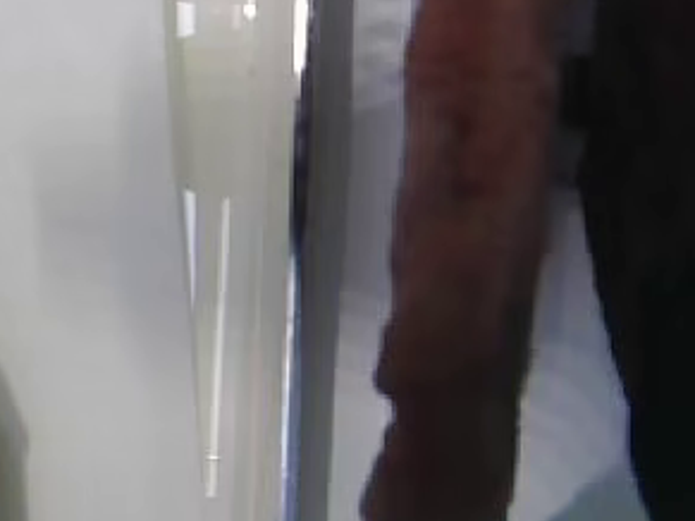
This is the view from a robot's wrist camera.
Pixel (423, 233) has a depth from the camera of 119 mm.
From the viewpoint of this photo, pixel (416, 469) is 125 mm away.
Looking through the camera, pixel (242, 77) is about 198 mm away.
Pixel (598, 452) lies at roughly 222 mm from the camera.
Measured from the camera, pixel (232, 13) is 195 mm away.
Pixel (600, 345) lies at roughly 217 mm from the camera.
